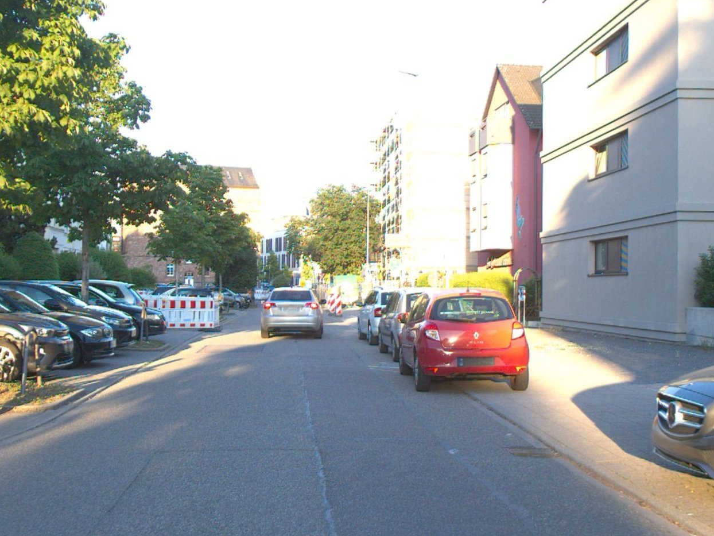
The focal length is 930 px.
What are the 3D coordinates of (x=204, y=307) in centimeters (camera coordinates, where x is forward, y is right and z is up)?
(3139, -521, -128)

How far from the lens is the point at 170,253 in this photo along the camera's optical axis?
40.3m

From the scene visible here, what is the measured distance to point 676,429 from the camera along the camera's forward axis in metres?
7.26

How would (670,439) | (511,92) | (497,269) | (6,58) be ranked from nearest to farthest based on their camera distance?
(670,439), (6,58), (511,92), (497,269)

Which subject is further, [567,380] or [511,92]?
[511,92]

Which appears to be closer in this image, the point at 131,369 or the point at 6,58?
the point at 6,58

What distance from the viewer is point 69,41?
1216 centimetres

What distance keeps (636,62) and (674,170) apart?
13.6 ft

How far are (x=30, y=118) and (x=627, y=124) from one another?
19468mm

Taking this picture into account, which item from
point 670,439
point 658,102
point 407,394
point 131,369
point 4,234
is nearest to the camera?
point 670,439

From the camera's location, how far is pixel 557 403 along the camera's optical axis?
12486mm

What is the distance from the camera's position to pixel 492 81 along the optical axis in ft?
183

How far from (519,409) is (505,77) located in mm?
43650

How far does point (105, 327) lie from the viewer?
1712cm

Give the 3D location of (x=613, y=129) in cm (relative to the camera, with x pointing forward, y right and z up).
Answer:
(2793, 763, 392)

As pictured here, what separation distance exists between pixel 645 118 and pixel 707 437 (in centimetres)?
1982

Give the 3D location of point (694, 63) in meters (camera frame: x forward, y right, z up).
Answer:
(23.45, 8.39, 4.85)

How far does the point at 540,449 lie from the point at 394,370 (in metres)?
8.05

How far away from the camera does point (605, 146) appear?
29533 millimetres

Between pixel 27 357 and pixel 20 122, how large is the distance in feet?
9.81

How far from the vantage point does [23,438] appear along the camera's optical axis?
9.72 m

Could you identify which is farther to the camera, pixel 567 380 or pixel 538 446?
pixel 567 380

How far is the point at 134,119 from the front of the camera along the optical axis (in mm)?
22185
